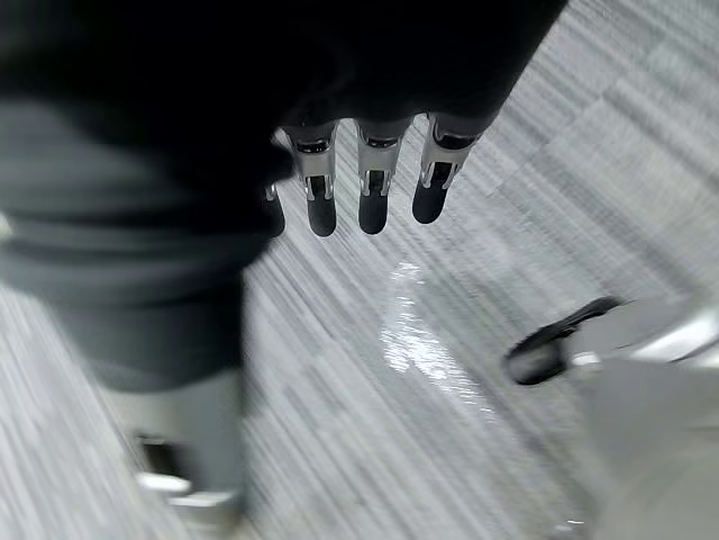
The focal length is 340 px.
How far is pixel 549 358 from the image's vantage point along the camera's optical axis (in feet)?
1.654

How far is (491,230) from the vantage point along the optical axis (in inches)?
22.92

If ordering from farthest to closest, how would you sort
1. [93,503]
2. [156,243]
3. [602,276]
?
[93,503] → [602,276] → [156,243]

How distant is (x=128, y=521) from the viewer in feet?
2.768

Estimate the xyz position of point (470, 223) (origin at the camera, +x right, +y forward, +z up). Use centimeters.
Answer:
(21.2, 59.4, 10.0)

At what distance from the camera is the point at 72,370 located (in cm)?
95.4

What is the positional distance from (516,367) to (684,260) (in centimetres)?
29.1

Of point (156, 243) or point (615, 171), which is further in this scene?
point (615, 171)

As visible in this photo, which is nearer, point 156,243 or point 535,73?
point 156,243

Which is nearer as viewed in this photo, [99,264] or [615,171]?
[99,264]

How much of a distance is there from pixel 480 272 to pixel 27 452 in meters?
1.484

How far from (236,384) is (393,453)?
1.682 ft

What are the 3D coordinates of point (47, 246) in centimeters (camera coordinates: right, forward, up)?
(-5.8, 6.5, 0.6)

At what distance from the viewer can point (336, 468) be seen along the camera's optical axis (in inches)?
24.81

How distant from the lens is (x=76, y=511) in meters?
0.952

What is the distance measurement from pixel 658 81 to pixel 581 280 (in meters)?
0.346

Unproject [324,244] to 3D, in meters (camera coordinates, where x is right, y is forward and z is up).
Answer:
(-0.050, 0.687, 0.073)

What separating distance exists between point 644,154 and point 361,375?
23.13 inches

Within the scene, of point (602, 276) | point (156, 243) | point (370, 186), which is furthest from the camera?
point (602, 276)

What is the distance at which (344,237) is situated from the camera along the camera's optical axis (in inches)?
26.47

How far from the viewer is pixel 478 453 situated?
22.00 inches

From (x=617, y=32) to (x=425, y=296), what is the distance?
0.549m

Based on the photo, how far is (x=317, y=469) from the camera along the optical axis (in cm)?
64.3
